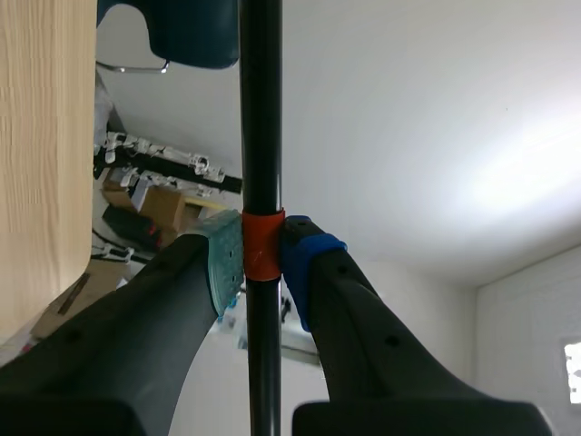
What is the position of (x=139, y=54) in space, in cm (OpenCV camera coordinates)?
(-60.9, -62.7, 136.9)

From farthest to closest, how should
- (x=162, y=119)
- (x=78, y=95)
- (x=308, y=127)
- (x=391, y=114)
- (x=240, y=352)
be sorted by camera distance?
(x=240, y=352)
(x=162, y=119)
(x=308, y=127)
(x=391, y=114)
(x=78, y=95)

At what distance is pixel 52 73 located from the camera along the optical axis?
0.39 meters

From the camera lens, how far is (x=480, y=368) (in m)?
2.29

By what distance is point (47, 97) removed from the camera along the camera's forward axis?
0.39m

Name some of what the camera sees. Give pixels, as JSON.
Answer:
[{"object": "thin black rod", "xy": [260, 108]}]

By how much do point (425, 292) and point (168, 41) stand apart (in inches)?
91.28

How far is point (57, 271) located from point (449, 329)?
8.300 ft

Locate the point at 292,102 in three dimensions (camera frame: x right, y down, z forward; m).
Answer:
(-0.012, -0.452, 1.412)

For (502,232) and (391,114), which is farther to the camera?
(502,232)

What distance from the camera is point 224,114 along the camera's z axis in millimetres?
1565

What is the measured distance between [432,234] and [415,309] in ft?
2.31

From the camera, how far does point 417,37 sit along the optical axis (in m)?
1.06

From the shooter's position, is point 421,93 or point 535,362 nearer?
point 421,93

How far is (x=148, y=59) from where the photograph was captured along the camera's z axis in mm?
1379

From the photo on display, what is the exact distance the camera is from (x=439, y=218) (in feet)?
6.19

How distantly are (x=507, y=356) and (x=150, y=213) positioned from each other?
2.28 m

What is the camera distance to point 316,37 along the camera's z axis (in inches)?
45.00
